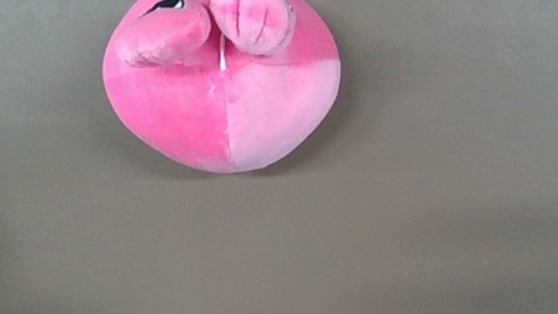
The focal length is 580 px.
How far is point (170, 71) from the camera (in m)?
0.396
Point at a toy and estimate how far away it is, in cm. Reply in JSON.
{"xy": [224, 64], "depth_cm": 38.9}
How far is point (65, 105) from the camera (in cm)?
53.7
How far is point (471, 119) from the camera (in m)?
0.542
